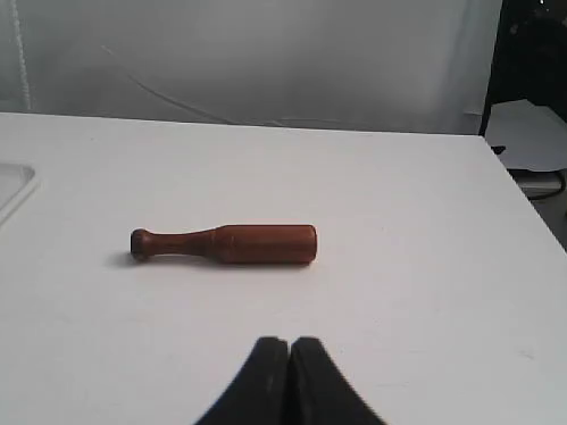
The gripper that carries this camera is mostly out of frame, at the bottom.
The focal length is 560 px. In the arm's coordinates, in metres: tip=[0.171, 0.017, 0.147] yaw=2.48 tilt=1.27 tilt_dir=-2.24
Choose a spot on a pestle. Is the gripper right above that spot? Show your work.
Pestle: pixel (225, 243)
Going straight down, the gripper lands: below the picture
Offset right in the picture ≈ -0.035 m
Offset up in the picture ≈ 0.279 m
Picture right, in the arm's axes = (cos(yaw), sin(yaw)) = (cos(2.48), sin(2.48)) = (-0.789, 0.614)
Picture up, in the arm's axes = (-sin(yaw), cos(yaw)) = (-0.614, -0.789)
Move = offset right · picture right + offset up · picture up = -0.035 · (-0.789, 0.614) + 0.279 · (-0.614, -0.789) = (-0.144, -0.242) m
Goal = tip + move = (0.171, 0.017) + (-0.144, -0.242) = (0.027, -0.225) m
Distance to move = √((-0.144)² + (-0.242)²) = 0.282 m
Lined up (within 0.02 m)? 0.282 ≥ 0.02, so no
